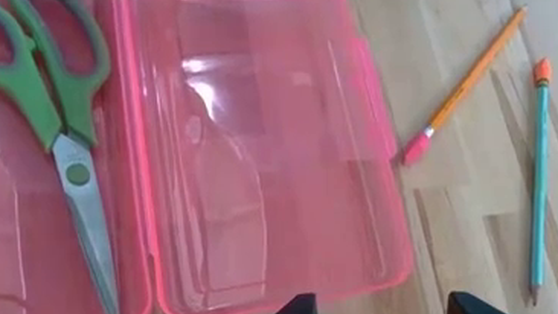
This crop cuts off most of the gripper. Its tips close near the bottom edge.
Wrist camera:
shift to point the jaws at the teal pencil at <541, 72> (inches; use signs: + is right and up):
5.8, 1.4
gripper-frame up/down to the scissors at <64, 130> (inches; use signs: + is up):
0.6
lateral correction for the pink eraser at <416, 145>:
right
forward distance from the gripper tips along the tool axis to the pink eraser at <416, 145> (inches):
8.8
the teal pencil at <541, 72> along-axis offset from fingertips (inches):
12.2
the scissors at <64, 130> left/right from fingers (inches; use signs: + is right):
-5.9
